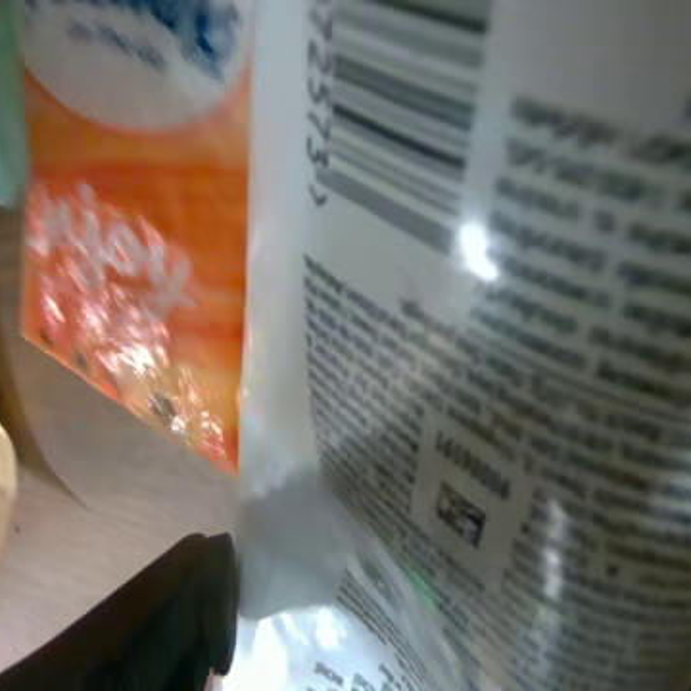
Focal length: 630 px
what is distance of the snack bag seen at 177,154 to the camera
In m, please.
0.08 m
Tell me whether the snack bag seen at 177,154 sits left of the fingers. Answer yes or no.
yes
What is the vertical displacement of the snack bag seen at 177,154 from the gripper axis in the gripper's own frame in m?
up: 0.06 m
